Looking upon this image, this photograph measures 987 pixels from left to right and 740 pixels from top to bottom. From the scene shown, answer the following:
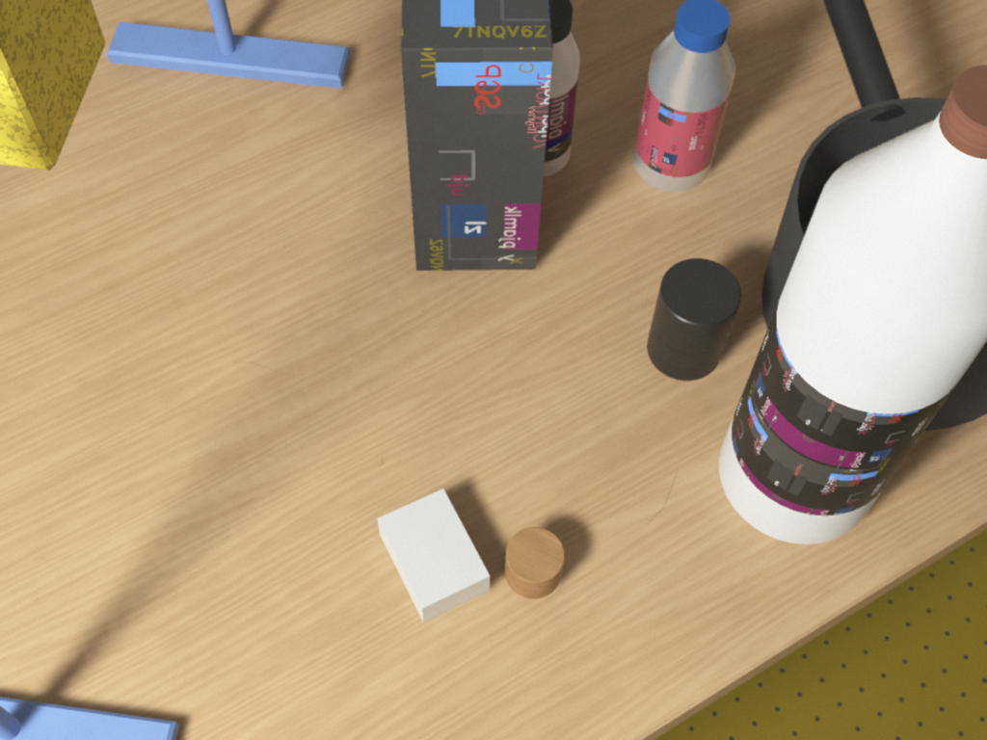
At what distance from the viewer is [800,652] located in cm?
144.9

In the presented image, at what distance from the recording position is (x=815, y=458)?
60.1 centimetres

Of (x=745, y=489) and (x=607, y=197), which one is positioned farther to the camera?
(x=607, y=197)

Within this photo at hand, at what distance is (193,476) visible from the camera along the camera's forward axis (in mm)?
702

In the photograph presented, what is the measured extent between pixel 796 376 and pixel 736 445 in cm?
10.6

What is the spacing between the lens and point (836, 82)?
85.3 cm

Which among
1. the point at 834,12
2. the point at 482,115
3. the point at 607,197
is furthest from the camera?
the point at 607,197

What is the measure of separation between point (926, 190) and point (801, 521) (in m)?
0.248

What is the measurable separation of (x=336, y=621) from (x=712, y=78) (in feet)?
1.222

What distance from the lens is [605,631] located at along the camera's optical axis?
0.661 metres

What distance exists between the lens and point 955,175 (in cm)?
45.4

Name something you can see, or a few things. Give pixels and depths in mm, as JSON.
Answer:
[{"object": "block", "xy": [434, 555], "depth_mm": 657}, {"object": "bottle", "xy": [685, 98], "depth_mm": 730}]

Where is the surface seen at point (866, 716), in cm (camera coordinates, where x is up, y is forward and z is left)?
(-39.1, 141.4, -42.1)

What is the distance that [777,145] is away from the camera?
82.5cm

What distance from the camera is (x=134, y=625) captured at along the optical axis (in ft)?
2.163

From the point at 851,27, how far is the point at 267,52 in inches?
14.90

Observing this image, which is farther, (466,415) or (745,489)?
(466,415)

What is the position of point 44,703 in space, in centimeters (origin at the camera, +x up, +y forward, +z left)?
(-16.8, 62.8, 22.5)
